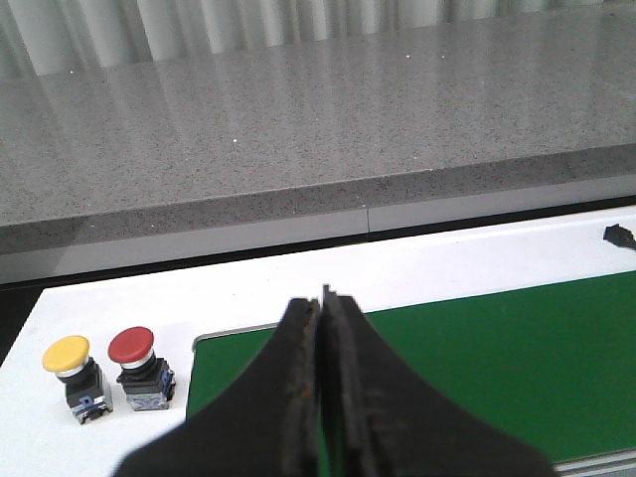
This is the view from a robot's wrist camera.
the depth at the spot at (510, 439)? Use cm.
6.2 cm.

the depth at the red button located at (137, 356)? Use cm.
41.5 cm.

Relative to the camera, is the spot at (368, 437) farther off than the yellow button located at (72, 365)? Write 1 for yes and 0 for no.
0

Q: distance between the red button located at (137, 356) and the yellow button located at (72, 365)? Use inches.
2.2 in.

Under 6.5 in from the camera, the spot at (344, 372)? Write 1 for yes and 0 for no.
1

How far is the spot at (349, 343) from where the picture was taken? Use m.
0.091 m.

